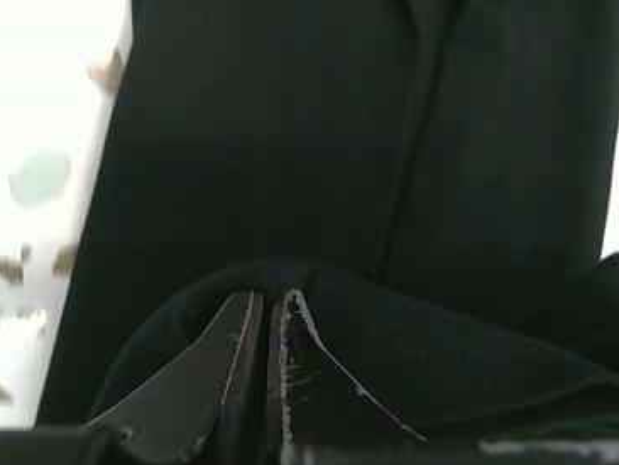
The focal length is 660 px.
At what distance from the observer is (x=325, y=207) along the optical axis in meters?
0.24

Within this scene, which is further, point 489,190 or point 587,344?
point 489,190

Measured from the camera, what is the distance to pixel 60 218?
0.670ft

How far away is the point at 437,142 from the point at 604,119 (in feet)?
0.30

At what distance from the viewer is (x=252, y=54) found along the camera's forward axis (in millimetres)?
220

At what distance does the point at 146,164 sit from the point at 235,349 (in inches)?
4.76

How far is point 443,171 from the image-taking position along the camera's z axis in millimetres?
267

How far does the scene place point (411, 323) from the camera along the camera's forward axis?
0.24 meters

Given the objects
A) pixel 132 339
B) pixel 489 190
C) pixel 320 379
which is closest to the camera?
pixel 320 379

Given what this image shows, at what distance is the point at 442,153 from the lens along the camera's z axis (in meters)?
0.27

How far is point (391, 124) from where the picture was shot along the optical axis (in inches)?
9.94

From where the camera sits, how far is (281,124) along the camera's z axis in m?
0.23

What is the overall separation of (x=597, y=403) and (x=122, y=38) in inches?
7.73

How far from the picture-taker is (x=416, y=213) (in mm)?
265

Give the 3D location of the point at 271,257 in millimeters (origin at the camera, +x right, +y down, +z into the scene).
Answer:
(-14, 9, 238)

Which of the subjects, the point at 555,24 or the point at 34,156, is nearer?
the point at 34,156

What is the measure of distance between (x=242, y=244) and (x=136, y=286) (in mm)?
39

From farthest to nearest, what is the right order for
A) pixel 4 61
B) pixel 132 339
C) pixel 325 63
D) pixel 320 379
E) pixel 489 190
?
pixel 489 190 > pixel 325 63 > pixel 132 339 > pixel 4 61 > pixel 320 379

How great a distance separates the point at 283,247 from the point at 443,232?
0.237 feet

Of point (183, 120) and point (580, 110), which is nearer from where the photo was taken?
point (183, 120)

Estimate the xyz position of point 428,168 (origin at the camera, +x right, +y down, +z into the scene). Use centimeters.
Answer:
(4.8, -2.6, 26.4)

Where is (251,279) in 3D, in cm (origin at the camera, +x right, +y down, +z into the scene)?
(-2.0, 1.6, 22.2)

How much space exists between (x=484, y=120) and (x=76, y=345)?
178mm
